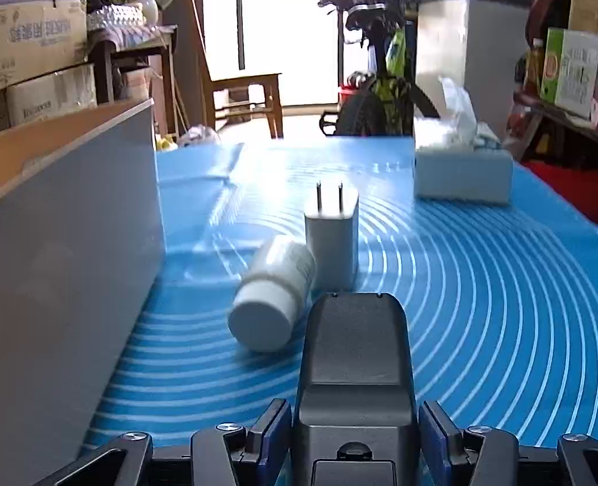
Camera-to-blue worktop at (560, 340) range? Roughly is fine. Looks like 205 mm.
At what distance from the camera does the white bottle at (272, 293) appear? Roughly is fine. Close to 206 mm.
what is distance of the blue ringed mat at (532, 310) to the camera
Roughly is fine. Its depth is about 230 mm.
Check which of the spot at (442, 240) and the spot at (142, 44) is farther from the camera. The spot at (142, 44) is further away.
